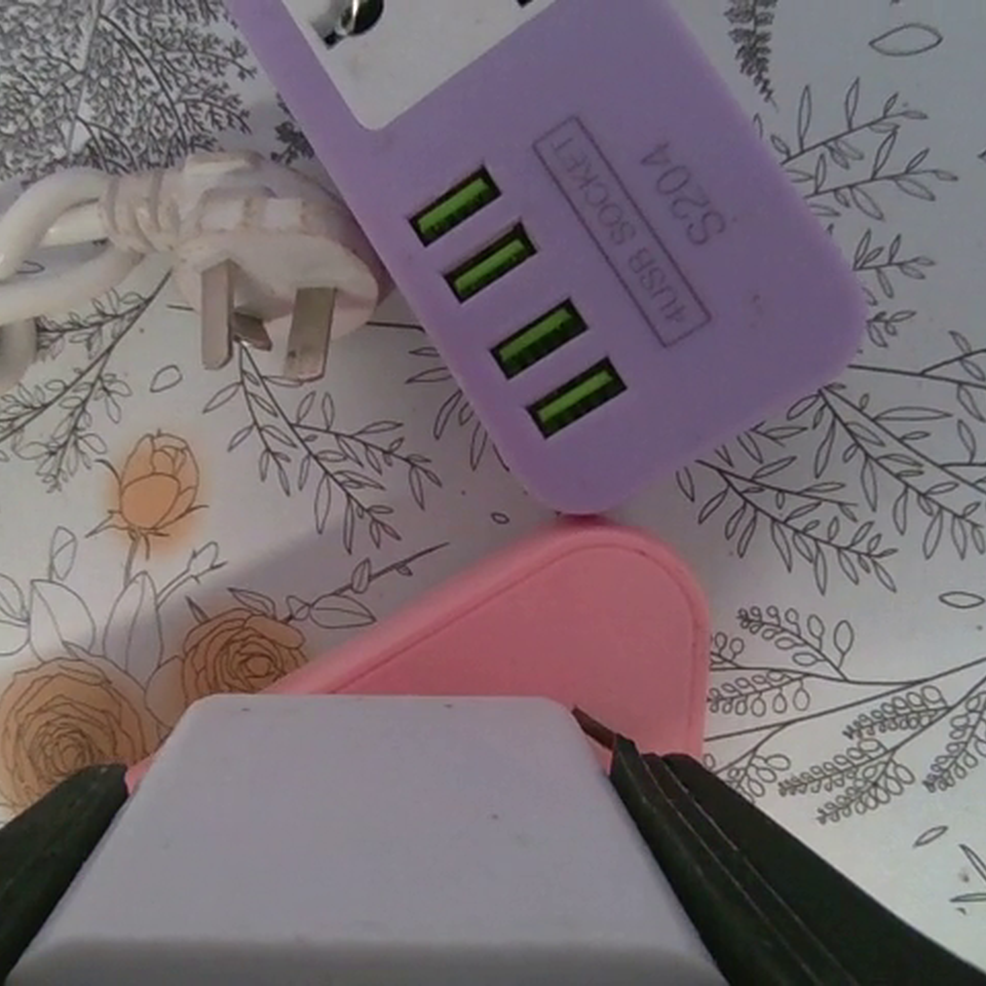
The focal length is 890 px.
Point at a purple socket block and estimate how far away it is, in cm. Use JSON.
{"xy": [693, 261], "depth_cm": 11.2}
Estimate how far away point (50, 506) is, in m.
0.173
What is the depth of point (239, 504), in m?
0.162
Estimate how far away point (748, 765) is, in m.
0.140
